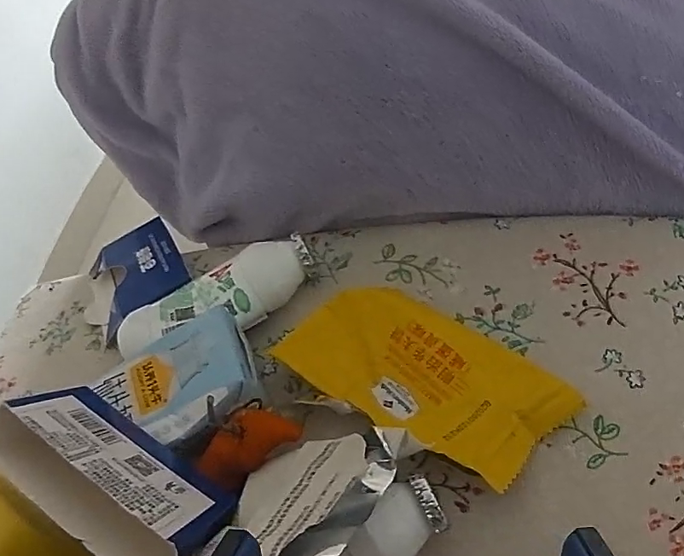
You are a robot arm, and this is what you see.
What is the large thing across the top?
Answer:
It is a soft greyish-purple fabric, like a blanket.
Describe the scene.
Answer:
A pile of packaging, including boxes, wrappers and a white bottle, lies on a floral-patterned fabric surface. A bright yellow packet sits beside the pile, and a greyish-purple fabric covers the area behind it.
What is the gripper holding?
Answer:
The gripper does not appear to be holding anything.
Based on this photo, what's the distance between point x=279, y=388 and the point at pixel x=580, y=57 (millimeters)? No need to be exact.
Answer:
219 mm
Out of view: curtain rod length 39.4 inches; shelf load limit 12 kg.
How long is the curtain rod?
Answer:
The curtain rod is 39.4 inches long.
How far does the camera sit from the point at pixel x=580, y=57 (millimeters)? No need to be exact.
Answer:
224 mm
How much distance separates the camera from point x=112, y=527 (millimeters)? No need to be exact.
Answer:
150 mm
